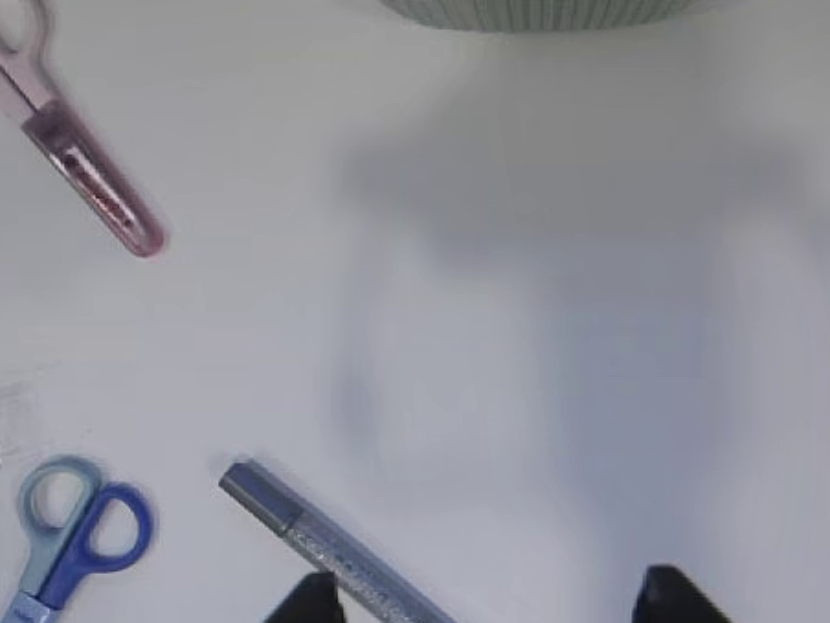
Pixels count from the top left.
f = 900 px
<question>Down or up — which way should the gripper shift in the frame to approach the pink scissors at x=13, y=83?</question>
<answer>Up.</answer>
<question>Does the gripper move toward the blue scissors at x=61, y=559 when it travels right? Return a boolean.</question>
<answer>False</answer>
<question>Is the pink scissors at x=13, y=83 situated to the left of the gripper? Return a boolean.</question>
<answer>True</answer>
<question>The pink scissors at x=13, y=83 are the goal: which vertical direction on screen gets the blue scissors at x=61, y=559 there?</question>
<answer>Up.</answer>
